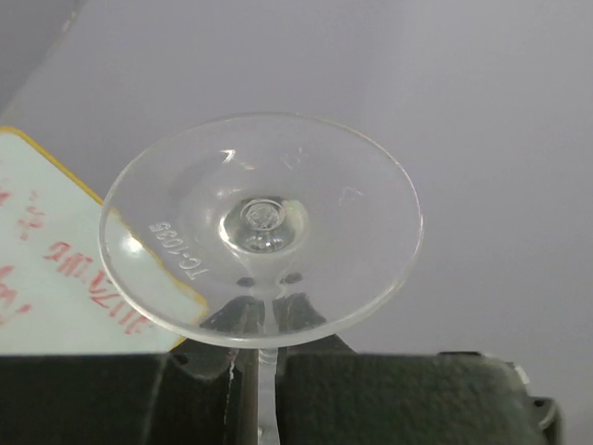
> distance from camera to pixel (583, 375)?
55.5 centimetres
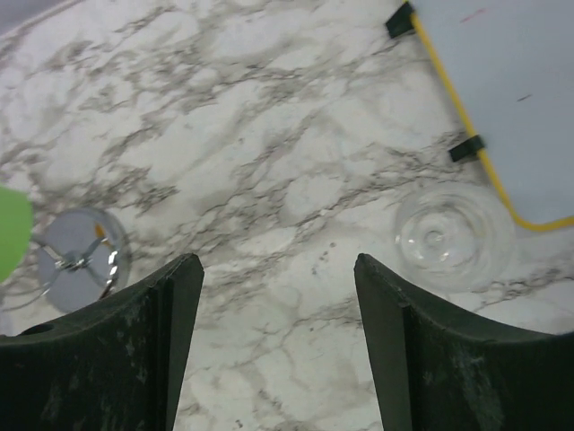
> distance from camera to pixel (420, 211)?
35.6 centimetres
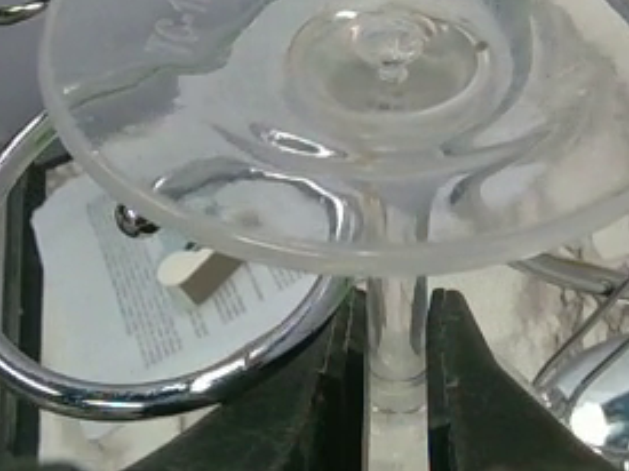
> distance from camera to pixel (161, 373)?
54.1 centimetres
